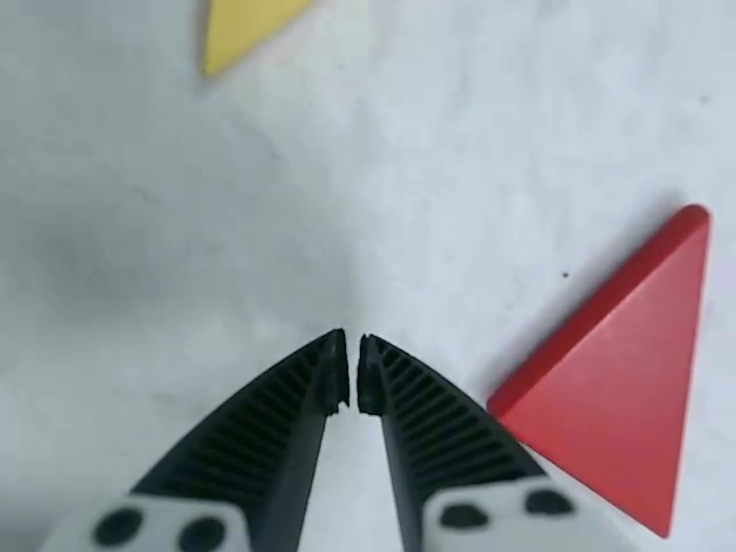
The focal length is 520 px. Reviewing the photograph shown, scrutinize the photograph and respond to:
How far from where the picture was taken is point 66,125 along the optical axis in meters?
0.109

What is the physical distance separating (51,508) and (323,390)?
0.331 ft

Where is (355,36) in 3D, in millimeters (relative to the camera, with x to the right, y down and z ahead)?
(-5, -47, 101)

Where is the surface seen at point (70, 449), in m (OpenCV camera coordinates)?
(-0.084, 0.047, 0.140)

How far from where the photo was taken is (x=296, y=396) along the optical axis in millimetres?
102

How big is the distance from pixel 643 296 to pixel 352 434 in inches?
3.06

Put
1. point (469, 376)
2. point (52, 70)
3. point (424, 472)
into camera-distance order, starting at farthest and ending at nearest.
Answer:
1. point (469, 376)
2. point (52, 70)
3. point (424, 472)

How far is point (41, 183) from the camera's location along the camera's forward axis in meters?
0.113

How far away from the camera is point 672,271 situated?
4.34 inches

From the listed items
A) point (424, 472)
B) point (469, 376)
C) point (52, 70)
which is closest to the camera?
point (424, 472)

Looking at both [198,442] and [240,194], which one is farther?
[240,194]

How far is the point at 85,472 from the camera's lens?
14.3 cm

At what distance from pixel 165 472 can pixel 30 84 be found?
0.083 metres

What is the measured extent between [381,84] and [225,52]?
0.030 meters

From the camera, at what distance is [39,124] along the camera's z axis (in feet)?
0.357

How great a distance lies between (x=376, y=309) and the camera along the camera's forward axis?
4.83 inches

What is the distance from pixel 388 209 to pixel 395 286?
0.72 inches

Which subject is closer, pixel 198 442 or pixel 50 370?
pixel 198 442

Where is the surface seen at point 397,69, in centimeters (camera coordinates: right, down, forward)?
(0.3, -4.1, 10.3)

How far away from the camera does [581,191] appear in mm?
111

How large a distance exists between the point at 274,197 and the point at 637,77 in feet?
0.255

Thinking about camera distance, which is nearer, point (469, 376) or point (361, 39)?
point (361, 39)

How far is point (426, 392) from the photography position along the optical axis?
0.331ft
